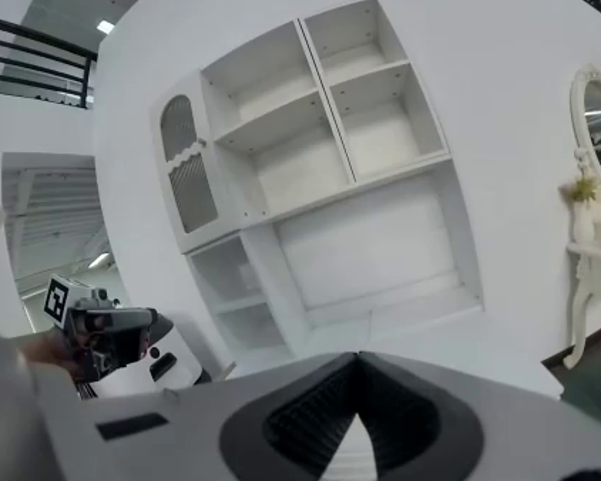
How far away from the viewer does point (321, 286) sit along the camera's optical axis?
3.056ft

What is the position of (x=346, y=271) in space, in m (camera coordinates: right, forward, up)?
(0.190, 0.881, -0.129)

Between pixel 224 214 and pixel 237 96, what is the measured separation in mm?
606

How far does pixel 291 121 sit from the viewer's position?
73.5 cm

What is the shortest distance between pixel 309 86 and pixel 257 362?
3.779ft

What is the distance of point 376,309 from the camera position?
0.836m

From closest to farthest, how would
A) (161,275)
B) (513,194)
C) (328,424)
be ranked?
(328,424) < (513,194) < (161,275)

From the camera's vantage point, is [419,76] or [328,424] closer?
[328,424]

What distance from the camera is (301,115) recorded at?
711 millimetres

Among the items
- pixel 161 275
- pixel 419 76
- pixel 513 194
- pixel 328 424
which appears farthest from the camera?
pixel 161 275

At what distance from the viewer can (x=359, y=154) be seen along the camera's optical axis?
0.782 meters

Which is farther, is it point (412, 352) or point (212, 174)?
point (212, 174)

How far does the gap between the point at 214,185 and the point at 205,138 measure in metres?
0.169

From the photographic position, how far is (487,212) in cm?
63.8

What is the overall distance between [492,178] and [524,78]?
51.8cm

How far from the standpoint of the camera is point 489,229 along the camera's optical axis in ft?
2.116

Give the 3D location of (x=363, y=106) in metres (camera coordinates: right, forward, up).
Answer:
(0.214, 0.711, 0.510)

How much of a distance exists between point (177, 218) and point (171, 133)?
333 mm

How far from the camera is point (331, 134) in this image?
81.1cm

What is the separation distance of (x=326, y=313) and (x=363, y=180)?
0.616 metres

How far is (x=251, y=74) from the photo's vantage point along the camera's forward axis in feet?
2.638

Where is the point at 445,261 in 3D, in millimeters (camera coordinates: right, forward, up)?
(574, 732, -82)

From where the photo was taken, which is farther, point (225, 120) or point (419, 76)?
point (225, 120)
